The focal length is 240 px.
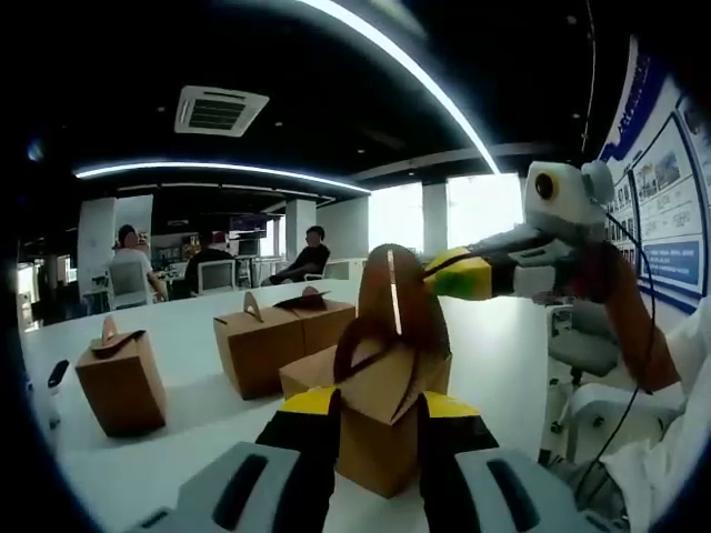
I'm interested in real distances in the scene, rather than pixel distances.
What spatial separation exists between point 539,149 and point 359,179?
12.198ft

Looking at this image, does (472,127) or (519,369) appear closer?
(519,369)

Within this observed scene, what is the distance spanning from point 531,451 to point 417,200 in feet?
17.083

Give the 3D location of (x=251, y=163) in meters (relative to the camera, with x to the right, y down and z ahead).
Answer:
(-2.112, -2.122, 3.318)

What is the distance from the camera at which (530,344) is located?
352 millimetres

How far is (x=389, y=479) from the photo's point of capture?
0.108 metres

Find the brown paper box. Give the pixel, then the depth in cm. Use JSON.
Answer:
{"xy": [378, 428], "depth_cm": 10.5}

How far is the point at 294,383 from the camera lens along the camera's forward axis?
136 millimetres

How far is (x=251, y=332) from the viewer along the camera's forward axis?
0.227m

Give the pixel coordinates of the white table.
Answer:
[189, 439]

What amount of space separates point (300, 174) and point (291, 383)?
181.35 inches

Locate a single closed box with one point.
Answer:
[120,378]

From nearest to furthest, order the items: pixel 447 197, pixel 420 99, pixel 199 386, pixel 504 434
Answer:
pixel 504 434 → pixel 199 386 → pixel 420 99 → pixel 447 197

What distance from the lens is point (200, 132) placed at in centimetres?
167.6

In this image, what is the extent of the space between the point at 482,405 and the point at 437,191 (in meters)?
5.008

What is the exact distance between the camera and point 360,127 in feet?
9.042

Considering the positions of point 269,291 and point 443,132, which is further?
point 443,132

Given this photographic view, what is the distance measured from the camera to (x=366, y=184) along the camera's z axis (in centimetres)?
525.2

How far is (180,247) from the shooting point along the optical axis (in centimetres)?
408.9

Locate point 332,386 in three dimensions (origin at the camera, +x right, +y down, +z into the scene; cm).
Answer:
(-2.2, 5.6, 12.0)
